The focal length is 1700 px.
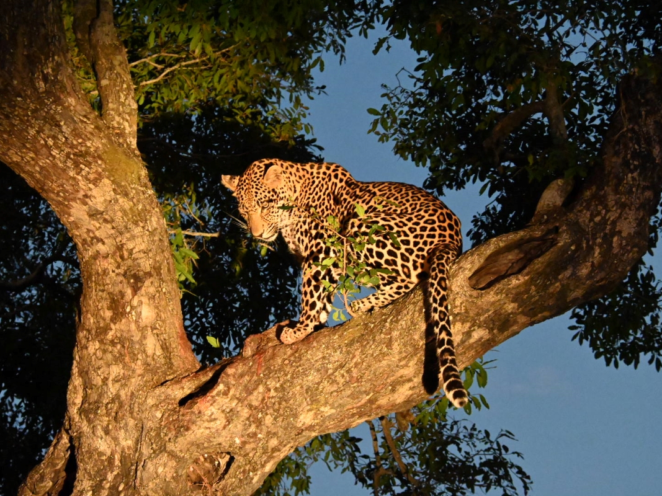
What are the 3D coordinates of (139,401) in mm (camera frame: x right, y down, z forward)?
(-1245, 997, 11063)

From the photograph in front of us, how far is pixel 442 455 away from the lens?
16132 mm

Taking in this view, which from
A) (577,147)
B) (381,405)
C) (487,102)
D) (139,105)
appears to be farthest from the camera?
(139,105)

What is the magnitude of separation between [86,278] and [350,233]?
182cm

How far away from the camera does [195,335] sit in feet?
59.6

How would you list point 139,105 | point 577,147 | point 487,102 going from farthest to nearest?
point 139,105 → point 487,102 → point 577,147

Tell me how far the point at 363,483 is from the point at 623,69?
20.3 ft

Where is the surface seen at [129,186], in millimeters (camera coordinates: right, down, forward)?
(-1380, -423, 11663)

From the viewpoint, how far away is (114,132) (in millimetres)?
12178

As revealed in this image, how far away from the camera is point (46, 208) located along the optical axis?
1942 cm

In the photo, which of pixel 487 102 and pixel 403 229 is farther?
pixel 487 102

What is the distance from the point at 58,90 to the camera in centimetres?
1165

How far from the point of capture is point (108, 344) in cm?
1129

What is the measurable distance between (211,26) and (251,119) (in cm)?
268

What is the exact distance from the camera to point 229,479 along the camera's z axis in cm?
1079

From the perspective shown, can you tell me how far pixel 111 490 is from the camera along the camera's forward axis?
429 inches

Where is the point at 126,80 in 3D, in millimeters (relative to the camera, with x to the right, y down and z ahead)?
(-1557, -1280, 12998)

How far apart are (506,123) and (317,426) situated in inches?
164

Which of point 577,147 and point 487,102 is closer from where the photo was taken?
point 577,147

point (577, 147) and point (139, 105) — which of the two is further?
point (139, 105)

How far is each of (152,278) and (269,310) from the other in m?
6.81

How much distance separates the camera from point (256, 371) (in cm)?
1064

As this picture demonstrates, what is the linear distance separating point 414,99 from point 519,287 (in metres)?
6.69
